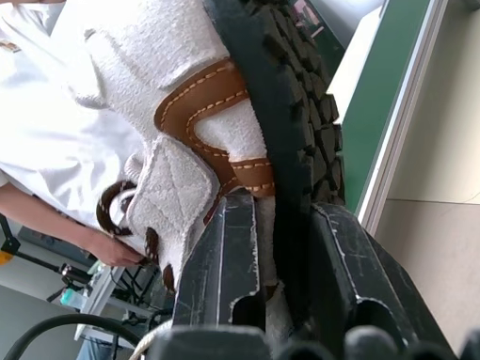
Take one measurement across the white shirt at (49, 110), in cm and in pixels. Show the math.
Real size ≈ 43.4 cm
Edges: (49, 5), (49, 203)
Size in the image = 203 − 5 = 198 px
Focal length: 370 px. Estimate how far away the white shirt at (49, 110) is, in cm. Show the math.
Distance = focal length × real size / size in the image = 370 × 43.4 / 198 = 81.1 cm
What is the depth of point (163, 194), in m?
0.103
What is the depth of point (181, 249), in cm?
10.6
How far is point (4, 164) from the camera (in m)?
0.815
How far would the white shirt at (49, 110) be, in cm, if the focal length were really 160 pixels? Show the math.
Distance = focal length × real size / size in the image = 160 × 43.4 / 198 = 35.1 cm
